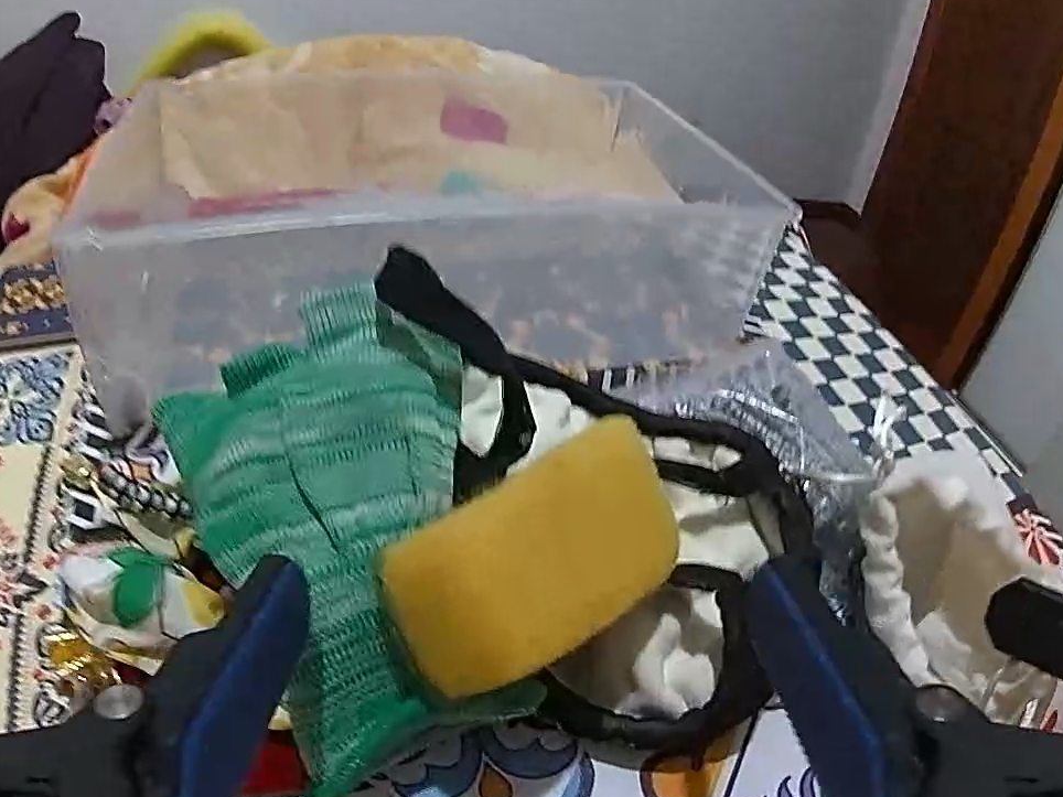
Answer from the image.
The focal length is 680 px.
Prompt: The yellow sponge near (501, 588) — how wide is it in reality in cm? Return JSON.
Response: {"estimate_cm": 3.4}

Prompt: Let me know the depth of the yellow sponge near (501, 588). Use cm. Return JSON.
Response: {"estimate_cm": 11.3}

